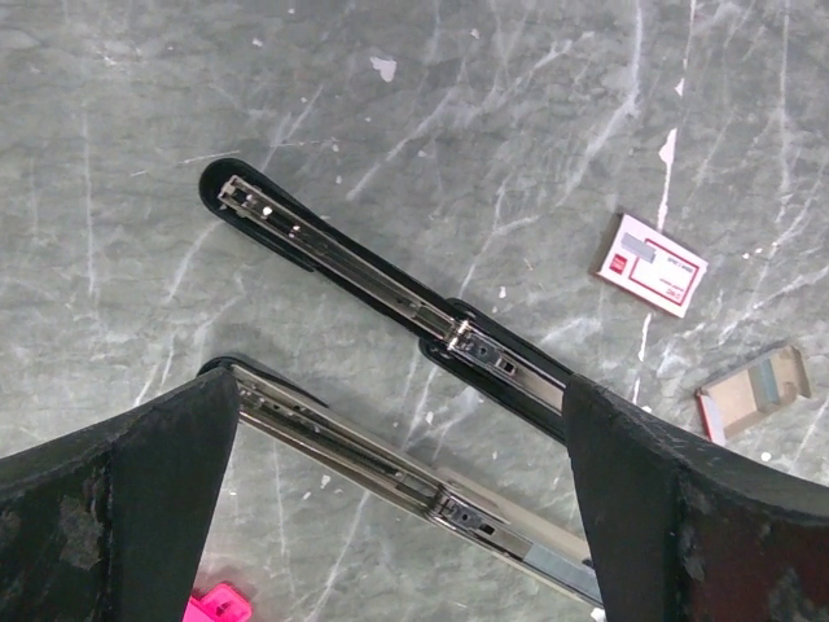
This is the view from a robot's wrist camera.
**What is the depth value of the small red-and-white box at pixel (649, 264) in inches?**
13.1 inches

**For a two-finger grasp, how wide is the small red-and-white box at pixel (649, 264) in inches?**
1.6 inches

